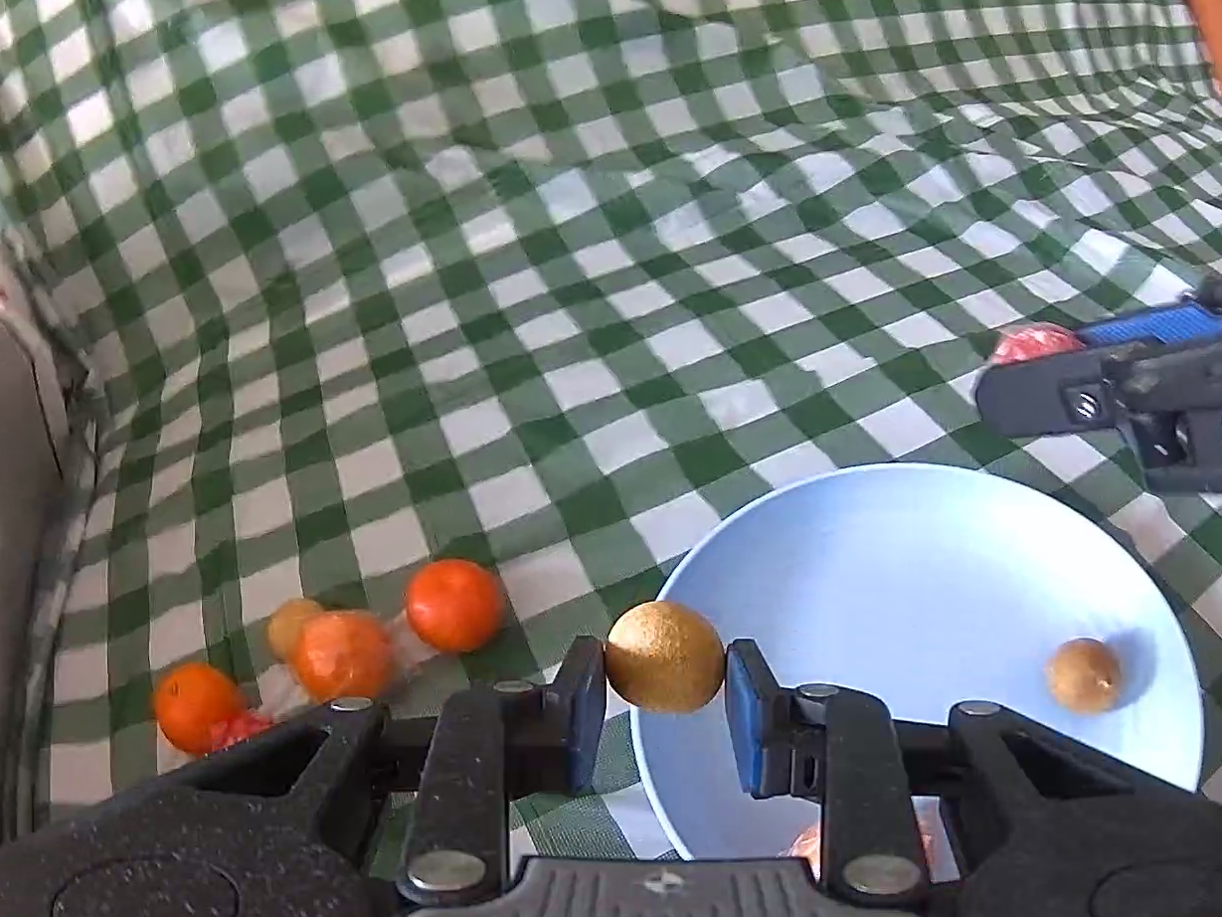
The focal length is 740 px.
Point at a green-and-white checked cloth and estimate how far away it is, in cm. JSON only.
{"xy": [515, 193], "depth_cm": 48.1}
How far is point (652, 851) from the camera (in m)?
0.215
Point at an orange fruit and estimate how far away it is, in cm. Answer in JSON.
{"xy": [453, 606], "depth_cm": 26.5}
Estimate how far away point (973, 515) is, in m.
0.280
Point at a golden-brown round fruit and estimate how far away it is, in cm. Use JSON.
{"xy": [664, 650], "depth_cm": 14.5}
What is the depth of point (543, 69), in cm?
49.3
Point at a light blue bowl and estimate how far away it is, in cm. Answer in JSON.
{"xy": [924, 588], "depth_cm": 27.4}
